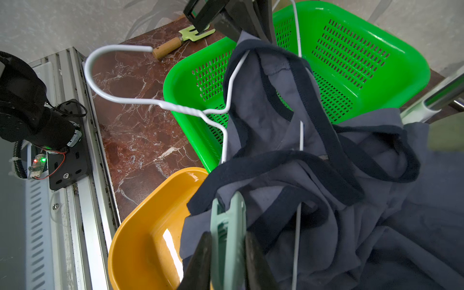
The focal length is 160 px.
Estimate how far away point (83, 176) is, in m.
0.304
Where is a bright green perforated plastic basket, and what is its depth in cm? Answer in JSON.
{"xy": [371, 71], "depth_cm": 30.7}
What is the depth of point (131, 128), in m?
0.350
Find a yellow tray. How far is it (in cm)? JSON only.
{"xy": [144, 259], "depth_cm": 23.4}
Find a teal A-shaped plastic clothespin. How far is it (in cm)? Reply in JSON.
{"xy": [228, 221], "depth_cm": 9.2}
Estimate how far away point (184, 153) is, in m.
0.317
